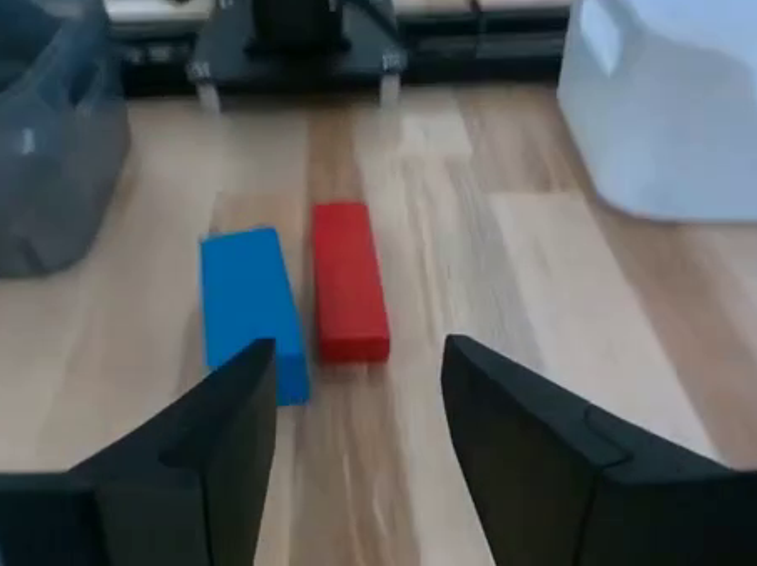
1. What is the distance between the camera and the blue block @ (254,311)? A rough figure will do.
roughly 18 centimeters
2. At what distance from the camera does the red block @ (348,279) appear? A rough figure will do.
roughly 21 centimeters
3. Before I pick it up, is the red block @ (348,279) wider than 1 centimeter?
yes
